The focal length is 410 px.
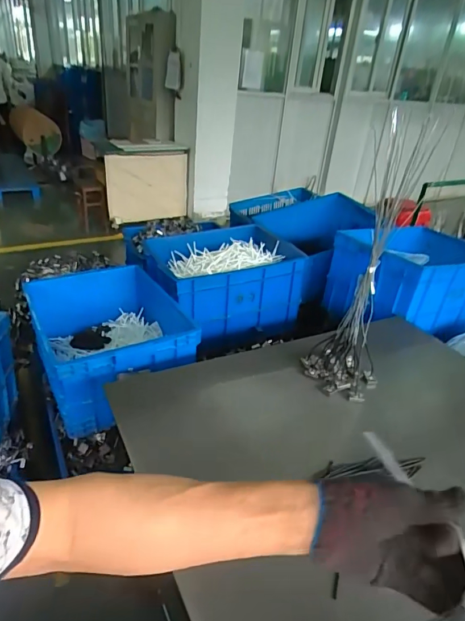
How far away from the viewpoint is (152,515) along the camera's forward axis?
14.40 inches

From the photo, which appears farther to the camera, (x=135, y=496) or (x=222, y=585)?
(x=222, y=585)

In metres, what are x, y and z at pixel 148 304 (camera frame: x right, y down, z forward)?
(-0.309, -0.020, 1.507)

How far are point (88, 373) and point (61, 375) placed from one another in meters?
0.069

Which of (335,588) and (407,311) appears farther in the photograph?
(407,311)

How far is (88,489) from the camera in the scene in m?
0.372

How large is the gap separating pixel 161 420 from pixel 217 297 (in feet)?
1.892

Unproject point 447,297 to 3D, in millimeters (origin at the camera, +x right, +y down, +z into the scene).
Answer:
(674, -38, 1330)

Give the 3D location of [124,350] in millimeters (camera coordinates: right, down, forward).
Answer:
(-281, 104, 1067)

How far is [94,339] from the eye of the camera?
1.445 metres

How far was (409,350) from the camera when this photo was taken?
1.203m

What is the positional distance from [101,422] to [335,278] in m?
0.968

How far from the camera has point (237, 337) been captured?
5.224 feet

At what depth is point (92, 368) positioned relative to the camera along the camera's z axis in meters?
1.054

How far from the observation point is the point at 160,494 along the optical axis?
37.7 centimetres

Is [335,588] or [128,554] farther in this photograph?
[335,588]

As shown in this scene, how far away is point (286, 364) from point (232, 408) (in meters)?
0.206

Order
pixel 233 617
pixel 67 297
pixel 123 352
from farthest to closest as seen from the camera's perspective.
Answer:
pixel 67 297 → pixel 123 352 → pixel 233 617

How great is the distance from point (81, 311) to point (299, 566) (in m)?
1.187

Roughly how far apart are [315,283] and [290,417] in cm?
74.7

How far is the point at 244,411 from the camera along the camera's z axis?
97.5 centimetres

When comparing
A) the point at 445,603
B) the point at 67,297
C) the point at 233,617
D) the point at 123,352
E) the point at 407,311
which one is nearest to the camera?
the point at 445,603

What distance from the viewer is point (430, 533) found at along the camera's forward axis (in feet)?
1.156
